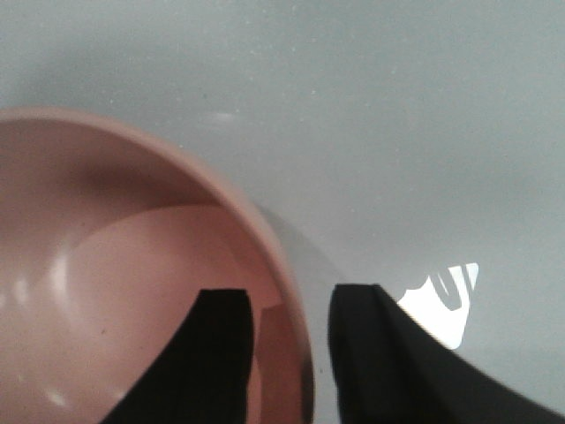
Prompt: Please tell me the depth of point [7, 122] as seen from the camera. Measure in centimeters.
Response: 11.3 centimeters.

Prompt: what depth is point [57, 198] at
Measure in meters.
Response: 0.148 meters.

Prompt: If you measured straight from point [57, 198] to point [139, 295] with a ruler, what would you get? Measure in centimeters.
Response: 4.5 centimeters.

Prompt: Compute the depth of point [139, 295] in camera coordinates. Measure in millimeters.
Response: 163 millimeters.

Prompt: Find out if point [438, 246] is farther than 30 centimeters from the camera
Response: No.

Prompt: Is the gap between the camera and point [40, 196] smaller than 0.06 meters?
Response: No.

